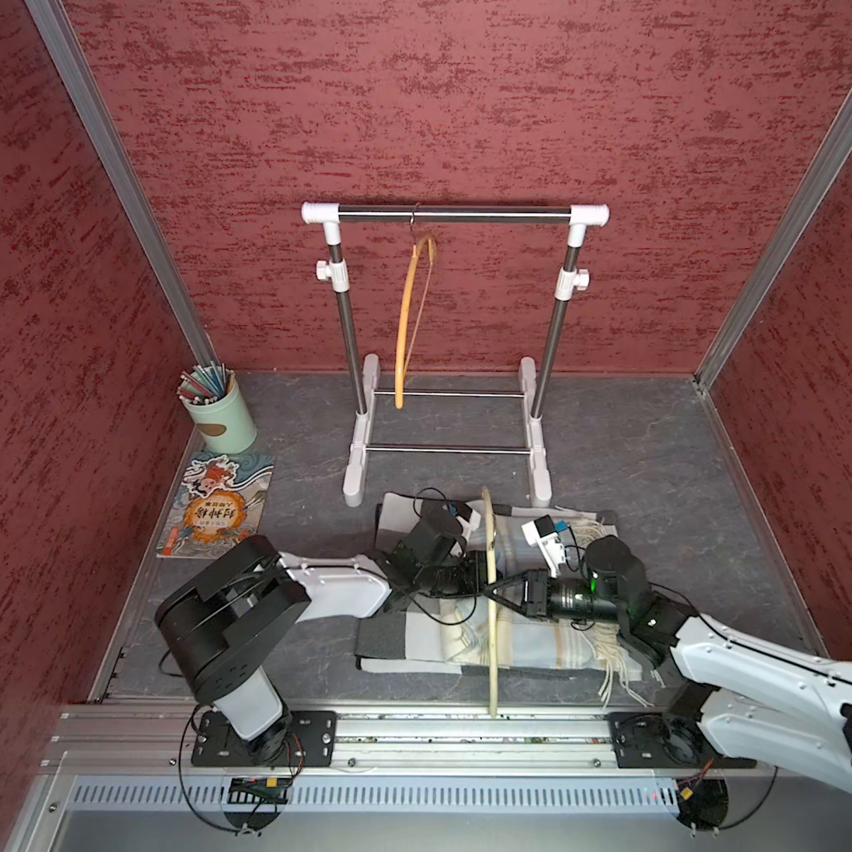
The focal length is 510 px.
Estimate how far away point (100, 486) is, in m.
0.858
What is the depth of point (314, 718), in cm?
76.6
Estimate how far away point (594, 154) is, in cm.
86.8
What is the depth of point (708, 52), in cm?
75.8
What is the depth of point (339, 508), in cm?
100.2
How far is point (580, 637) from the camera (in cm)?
82.4
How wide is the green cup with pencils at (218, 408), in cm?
11.4
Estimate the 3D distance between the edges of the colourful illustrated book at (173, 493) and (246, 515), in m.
0.151
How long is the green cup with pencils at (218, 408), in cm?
19.3
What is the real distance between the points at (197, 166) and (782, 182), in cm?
102.8
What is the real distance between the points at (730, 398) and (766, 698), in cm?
81.8
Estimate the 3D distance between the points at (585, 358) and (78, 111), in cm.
107.0
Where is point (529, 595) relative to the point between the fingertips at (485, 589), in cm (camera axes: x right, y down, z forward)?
5.6, -0.9, -5.2
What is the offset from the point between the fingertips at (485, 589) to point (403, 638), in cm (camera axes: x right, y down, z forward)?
-12.8, 10.3, 6.9
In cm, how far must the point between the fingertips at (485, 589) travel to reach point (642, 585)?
22.9
